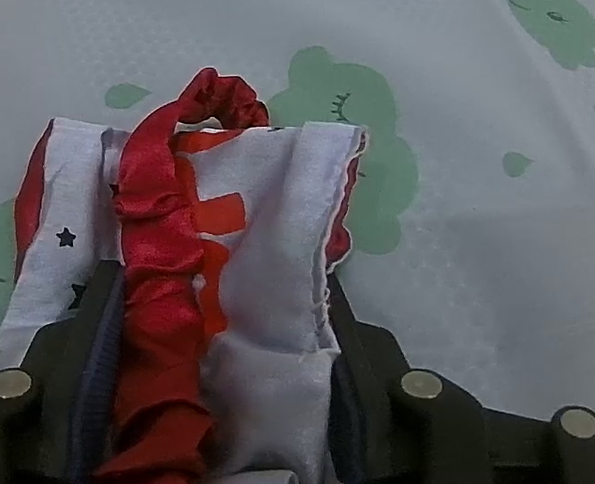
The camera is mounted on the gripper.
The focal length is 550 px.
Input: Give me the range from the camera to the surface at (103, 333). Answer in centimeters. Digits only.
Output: 9.1
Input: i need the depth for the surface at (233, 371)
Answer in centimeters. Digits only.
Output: 9.7
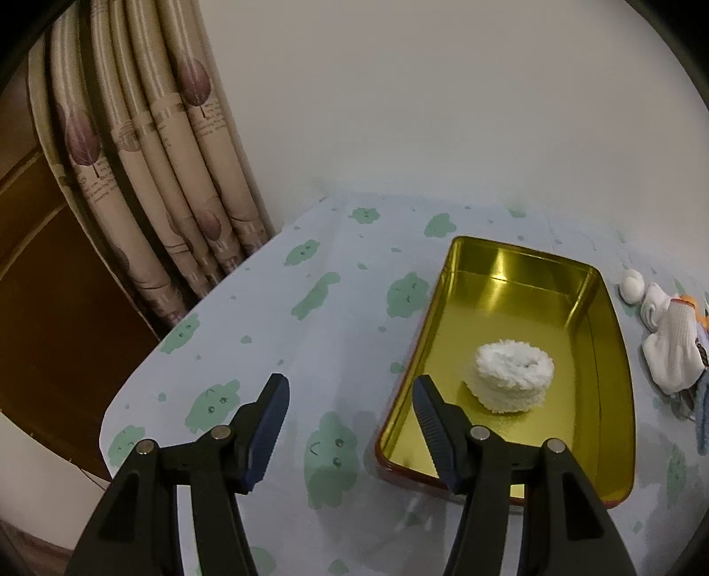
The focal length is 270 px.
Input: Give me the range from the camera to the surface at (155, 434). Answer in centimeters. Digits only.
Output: 19.3
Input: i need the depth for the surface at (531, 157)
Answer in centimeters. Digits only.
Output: 30.2
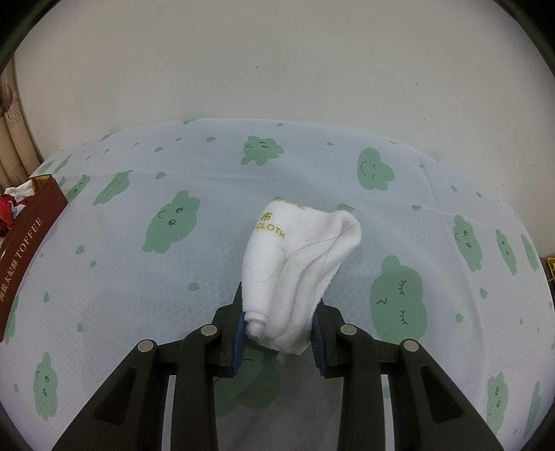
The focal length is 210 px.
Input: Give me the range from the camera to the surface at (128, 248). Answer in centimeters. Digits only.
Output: 14.4
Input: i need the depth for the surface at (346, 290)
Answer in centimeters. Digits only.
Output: 12.7
